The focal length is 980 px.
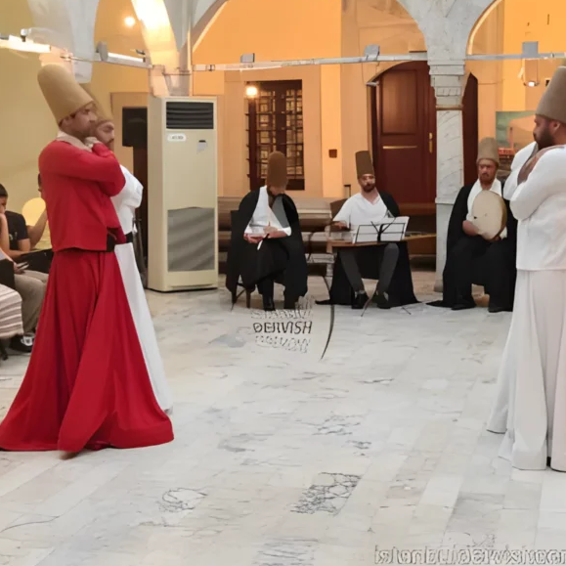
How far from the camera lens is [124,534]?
343 cm

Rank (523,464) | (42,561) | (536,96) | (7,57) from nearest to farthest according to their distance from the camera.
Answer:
(42,561) < (523,464) < (7,57) < (536,96)

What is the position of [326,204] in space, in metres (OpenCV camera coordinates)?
(0.51, -0.90, 11.36)

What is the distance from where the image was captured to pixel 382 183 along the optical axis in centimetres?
1280

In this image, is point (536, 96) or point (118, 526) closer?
point (118, 526)

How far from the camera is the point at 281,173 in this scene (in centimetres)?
824

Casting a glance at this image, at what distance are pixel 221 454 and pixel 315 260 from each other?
17.9 feet

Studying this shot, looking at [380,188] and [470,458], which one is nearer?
[470,458]

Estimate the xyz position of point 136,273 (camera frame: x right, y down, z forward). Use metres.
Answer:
(-0.70, -0.05, 4.71)

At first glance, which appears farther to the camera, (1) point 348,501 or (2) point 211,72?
(2) point 211,72

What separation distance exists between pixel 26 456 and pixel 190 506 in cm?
104

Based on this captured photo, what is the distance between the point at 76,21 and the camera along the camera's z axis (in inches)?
334

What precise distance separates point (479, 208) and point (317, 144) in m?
4.94

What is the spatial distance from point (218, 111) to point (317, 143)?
137 centimetres

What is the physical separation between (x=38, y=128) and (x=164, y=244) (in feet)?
6.59

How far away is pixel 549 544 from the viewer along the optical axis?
10.7 feet

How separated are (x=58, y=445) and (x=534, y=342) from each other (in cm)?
210

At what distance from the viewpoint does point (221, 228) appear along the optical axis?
36.1 feet

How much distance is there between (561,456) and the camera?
4007mm

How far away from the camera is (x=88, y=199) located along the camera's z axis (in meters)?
4.37

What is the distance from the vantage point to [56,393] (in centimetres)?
440

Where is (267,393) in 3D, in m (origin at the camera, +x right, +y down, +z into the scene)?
(-0.09, 0.62, 5.54)

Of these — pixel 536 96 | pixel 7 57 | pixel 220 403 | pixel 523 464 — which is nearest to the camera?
pixel 523 464
